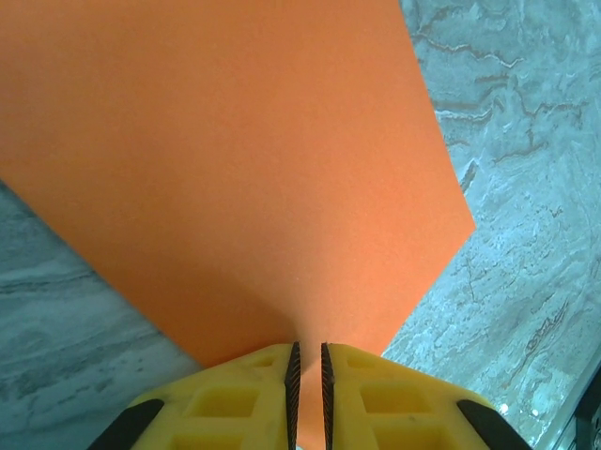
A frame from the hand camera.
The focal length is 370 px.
The depth of the spot at (x=391, y=143) is 4.1 in.
The camera's distance to the spot at (x=456, y=168) is greater than its distance to the spot at (x=267, y=350) by 1.6 in.
Between the spot at (x=441, y=325) and the spot at (x=519, y=252), the distance is 2.4 in.
The range from the camera to the spot at (x=491, y=24) is 4.8 in.
Going straight from the spot at (x=391, y=143) to the spot at (x=267, y=350) covers 2.5 in.
The distance between the lens and the spot at (x=441, y=325) is 5.3 in.
As the crow flies, the spot at (x=181, y=93) to the spot at (x=491, y=24) is 4.4 in.
